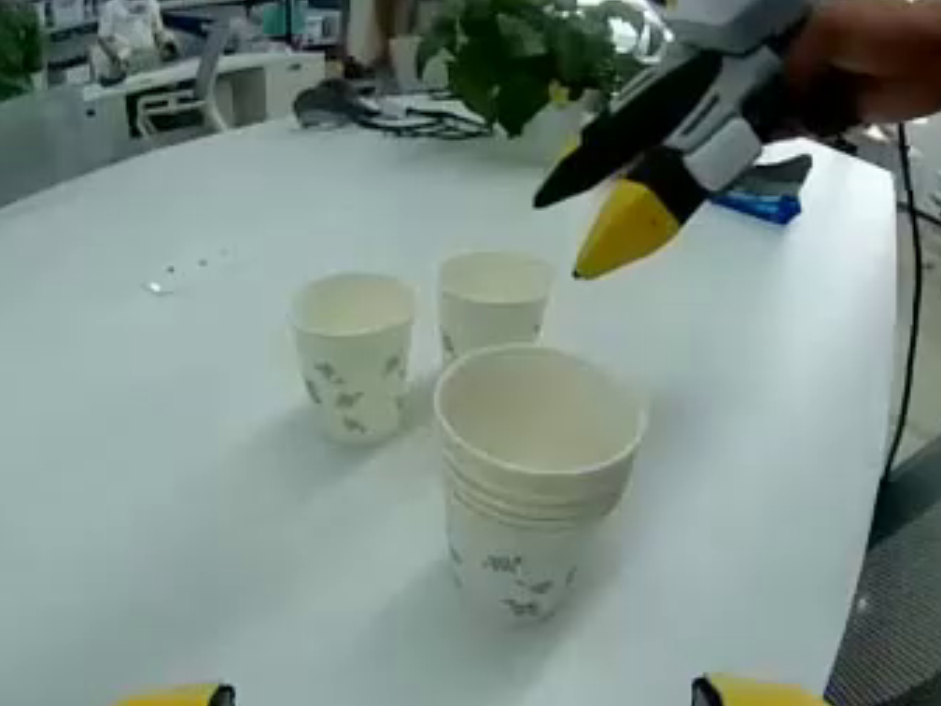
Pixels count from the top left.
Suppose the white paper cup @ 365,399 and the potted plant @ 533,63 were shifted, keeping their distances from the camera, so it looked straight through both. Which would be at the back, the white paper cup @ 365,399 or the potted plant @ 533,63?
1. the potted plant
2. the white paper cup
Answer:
1
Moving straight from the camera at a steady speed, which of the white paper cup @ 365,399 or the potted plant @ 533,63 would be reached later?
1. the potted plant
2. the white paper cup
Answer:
1
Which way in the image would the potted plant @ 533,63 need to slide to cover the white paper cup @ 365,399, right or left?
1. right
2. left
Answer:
2
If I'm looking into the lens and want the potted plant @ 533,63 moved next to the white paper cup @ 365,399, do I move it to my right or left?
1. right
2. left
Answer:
1
